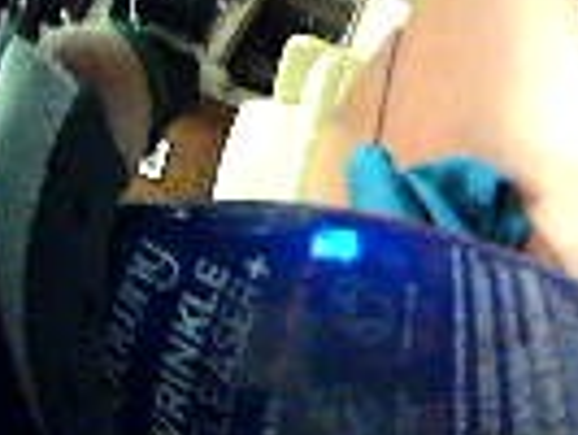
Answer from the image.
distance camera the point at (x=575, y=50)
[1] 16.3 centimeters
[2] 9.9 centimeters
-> [1] 16.3 centimeters
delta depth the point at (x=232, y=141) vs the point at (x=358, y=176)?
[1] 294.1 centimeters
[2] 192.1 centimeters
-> [2] 192.1 centimeters
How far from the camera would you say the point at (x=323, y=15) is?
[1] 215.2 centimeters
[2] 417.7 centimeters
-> [2] 417.7 centimeters
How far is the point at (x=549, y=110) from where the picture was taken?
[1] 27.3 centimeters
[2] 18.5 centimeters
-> [2] 18.5 centimeters
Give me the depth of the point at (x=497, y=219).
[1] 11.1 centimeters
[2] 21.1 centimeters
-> [2] 21.1 centimeters
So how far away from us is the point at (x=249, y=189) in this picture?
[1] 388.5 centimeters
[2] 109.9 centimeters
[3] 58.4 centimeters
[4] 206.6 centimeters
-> [4] 206.6 centimeters
